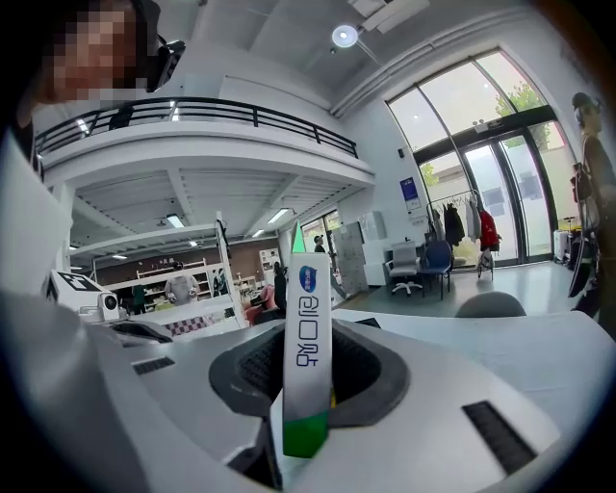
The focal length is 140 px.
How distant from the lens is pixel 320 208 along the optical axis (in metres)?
4.755

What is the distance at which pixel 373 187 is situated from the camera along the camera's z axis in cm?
330.9

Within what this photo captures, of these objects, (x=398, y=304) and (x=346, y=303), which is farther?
(x=346, y=303)

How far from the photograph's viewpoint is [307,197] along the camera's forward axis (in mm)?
4034

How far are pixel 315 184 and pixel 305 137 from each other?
110.0 centimetres

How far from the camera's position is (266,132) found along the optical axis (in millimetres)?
1620

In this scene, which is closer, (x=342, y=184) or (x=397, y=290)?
(x=397, y=290)

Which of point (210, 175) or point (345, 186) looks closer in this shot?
point (210, 175)

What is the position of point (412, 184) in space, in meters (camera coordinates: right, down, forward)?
(2.136, -1.353, 2.563)

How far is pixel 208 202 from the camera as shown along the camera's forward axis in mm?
2707

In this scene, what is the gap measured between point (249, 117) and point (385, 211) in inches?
133.50

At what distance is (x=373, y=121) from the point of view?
2.837 metres

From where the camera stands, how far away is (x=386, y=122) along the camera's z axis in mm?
2612

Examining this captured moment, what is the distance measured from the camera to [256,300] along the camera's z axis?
271.7 centimetres

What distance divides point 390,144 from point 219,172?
3610 millimetres

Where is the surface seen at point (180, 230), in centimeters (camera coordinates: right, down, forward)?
(-133.3, -17.9, 117.5)

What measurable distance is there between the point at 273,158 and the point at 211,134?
2.801 ft

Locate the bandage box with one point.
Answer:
(309, 356)
